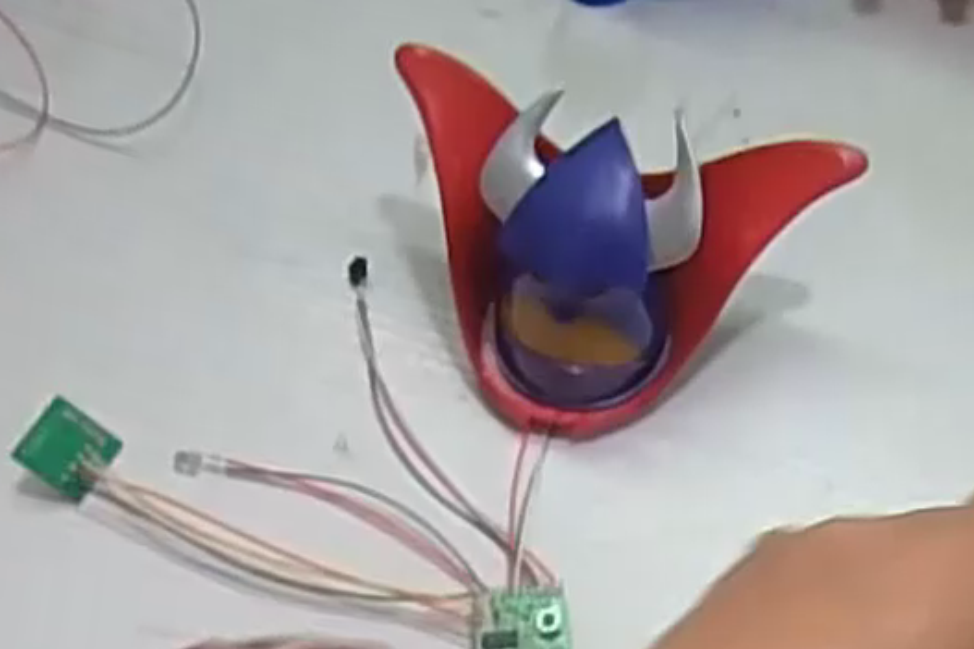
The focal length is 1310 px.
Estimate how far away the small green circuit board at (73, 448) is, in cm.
37.8
